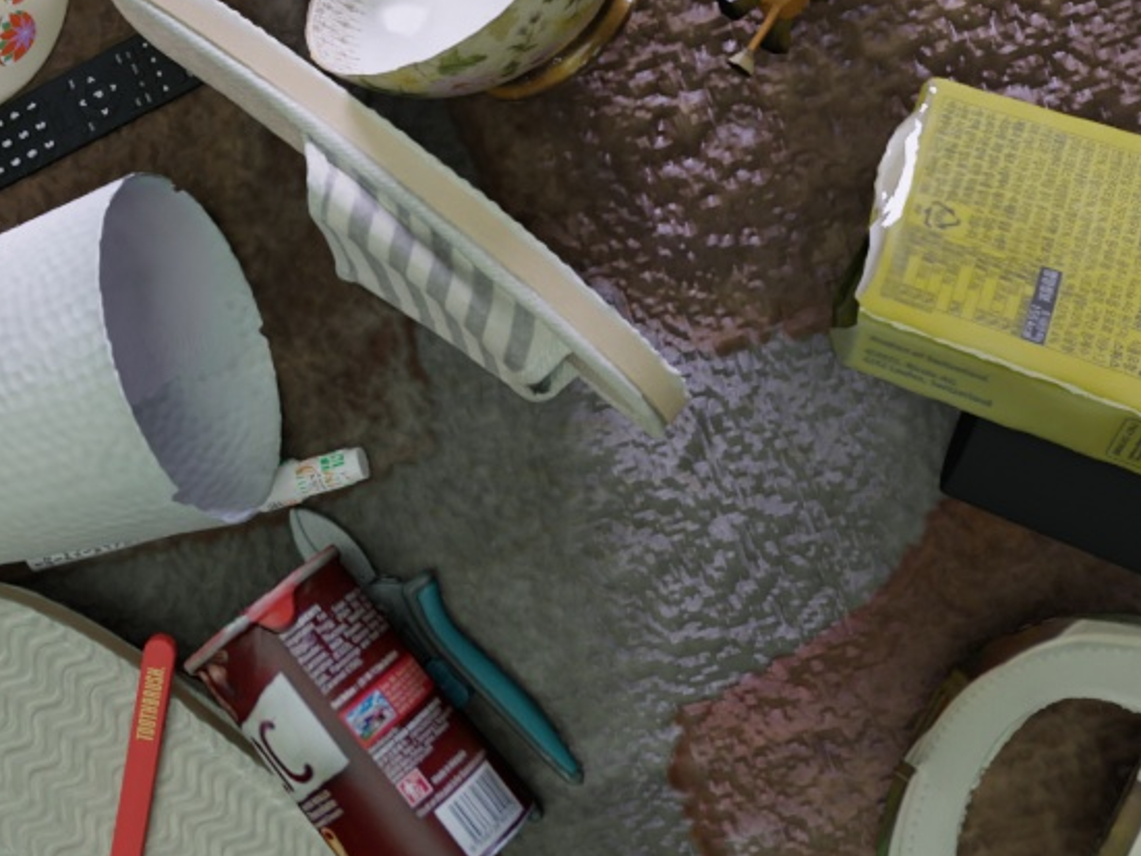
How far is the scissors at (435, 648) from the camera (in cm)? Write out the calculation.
Opposite edges: (295, 509), (580, 786)
Actual span across the line of sight ≈ 15.3 cm
Apparent span = √((580 - 295)² + (786 - 509)²) = 397 px
Focal length ≈ 1900 px
Depth = focal length × actual span / apparent span = 1900 × 15.3 / 397 = 73.2 cm
